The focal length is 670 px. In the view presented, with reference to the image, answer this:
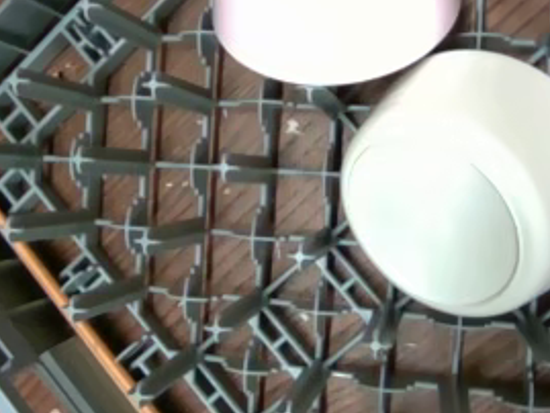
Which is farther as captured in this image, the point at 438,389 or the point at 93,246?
the point at 93,246

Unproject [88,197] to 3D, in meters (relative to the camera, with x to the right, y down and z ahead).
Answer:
(-0.114, -0.006, 0.404)

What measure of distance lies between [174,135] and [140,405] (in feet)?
0.524

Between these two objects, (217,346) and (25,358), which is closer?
(25,358)

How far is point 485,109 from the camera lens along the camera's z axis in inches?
9.88

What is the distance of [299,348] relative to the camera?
384 millimetres

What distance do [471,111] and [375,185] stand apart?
2.08 inches

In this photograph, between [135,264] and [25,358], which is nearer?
[25,358]

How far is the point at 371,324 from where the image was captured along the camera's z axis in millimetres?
367

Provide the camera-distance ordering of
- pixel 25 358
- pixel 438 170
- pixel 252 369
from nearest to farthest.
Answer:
pixel 438 170 → pixel 25 358 → pixel 252 369

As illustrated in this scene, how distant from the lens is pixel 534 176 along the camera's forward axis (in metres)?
0.243

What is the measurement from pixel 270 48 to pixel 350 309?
0.529 feet

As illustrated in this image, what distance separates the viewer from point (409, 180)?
0.271 meters

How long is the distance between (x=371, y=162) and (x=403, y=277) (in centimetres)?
5.5

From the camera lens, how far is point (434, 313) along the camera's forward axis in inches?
14.46

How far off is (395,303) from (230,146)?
0.133 meters

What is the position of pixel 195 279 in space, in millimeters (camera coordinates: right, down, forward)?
(-48, 44, 398)

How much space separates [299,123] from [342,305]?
0.108 metres

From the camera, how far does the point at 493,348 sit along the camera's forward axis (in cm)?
36.6

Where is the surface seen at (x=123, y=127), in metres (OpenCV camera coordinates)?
(-0.094, -0.049, 0.412)

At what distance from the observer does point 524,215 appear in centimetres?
24.6

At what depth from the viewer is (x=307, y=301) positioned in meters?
0.385

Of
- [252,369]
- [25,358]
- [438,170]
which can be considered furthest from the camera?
[252,369]
